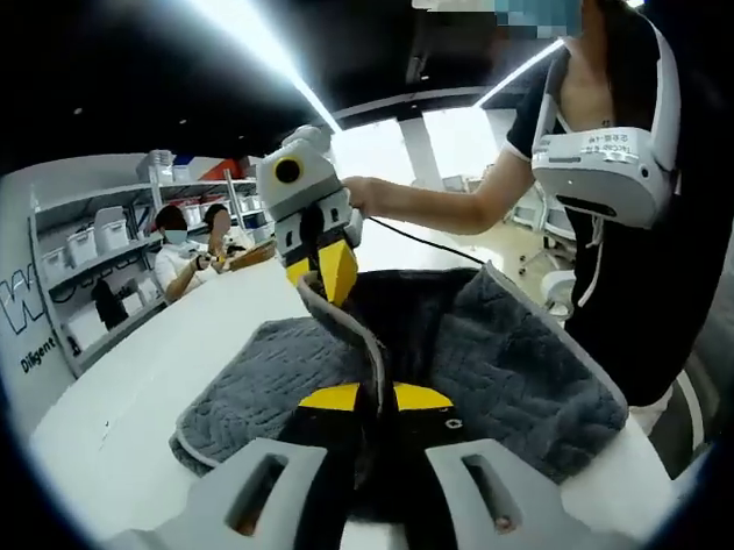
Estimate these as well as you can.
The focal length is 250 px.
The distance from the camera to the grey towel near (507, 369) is 0.15 m.
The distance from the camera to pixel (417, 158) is 5.50 m.
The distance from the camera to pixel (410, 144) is 5.42 m.
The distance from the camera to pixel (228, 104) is 2.55 m.
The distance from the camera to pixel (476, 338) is 0.18 m.
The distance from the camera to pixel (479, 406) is 0.13 m.
